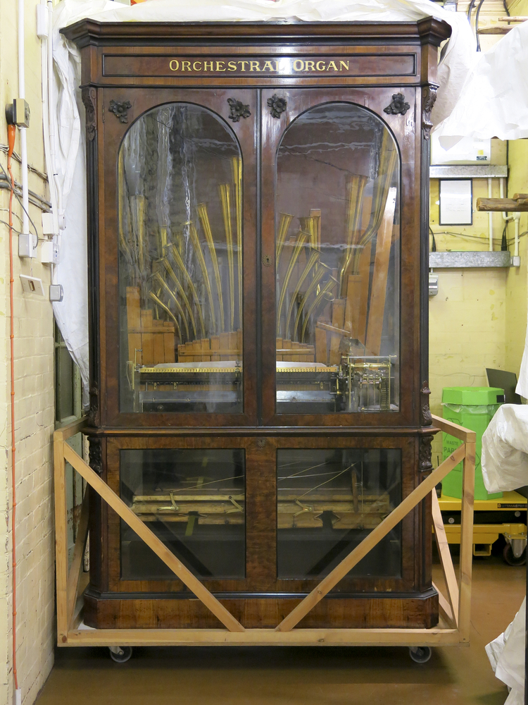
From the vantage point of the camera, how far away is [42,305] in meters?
2.32

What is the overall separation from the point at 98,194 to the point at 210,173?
0.47 m

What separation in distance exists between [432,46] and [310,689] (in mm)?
2595

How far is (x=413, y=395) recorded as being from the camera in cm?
237

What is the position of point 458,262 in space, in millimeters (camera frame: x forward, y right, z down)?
(3842, 1313, -605)

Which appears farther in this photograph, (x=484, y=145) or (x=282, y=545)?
(x=484, y=145)

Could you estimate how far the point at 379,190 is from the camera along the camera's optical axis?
2400 millimetres

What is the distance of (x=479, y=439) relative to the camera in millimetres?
3533

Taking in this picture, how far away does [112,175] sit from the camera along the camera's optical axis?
2.35 m

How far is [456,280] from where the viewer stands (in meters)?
3.90

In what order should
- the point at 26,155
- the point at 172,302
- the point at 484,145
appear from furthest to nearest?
the point at 484,145 → the point at 172,302 → the point at 26,155

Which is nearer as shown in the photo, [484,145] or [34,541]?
[34,541]

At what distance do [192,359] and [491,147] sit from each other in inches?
108

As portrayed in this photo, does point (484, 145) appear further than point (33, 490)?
Yes

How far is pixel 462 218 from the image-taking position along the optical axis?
3895 millimetres

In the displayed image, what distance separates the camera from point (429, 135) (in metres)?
2.34

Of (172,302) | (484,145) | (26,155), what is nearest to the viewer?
(26,155)

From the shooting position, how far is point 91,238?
237 centimetres

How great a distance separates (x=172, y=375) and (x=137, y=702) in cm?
125

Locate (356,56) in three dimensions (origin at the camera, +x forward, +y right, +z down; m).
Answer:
(2.32, 0.38, -1.20)

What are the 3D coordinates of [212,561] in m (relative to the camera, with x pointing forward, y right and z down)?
(2.40, -0.22, 0.88)

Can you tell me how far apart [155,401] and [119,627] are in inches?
36.9

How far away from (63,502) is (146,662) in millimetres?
776
